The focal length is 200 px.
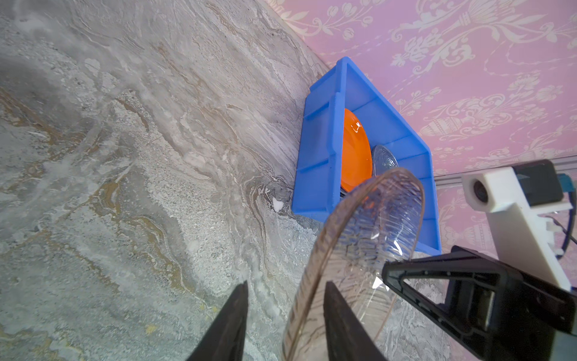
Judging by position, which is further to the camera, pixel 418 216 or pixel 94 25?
pixel 94 25

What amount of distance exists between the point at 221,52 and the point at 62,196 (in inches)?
9.45

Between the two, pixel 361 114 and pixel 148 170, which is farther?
pixel 361 114

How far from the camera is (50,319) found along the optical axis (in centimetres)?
15.4

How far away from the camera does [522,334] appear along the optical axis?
14.0 centimetres

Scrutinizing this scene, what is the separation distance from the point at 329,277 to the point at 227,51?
0.309 meters

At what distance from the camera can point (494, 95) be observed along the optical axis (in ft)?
1.555

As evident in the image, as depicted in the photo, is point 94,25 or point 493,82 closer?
point 94,25

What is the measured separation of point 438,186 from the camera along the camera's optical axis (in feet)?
2.766

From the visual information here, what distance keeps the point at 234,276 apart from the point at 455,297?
222 mm

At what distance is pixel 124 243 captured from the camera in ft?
0.622

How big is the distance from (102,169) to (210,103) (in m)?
0.136

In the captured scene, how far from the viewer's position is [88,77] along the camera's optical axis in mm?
194

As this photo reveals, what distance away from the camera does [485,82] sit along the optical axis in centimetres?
45.1

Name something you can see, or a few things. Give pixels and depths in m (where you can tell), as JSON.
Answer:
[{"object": "glass plate", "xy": [383, 158]}, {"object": "orange plate", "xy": [354, 152], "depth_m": 0.392}, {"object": "bin", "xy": [319, 147], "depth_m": 0.302}]

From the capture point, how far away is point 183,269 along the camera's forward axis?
0.215 metres

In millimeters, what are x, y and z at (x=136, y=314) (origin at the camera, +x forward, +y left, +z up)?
(186, 138, -118)

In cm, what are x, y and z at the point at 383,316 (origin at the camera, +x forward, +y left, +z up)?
(19.2, -9.2, -12.4)
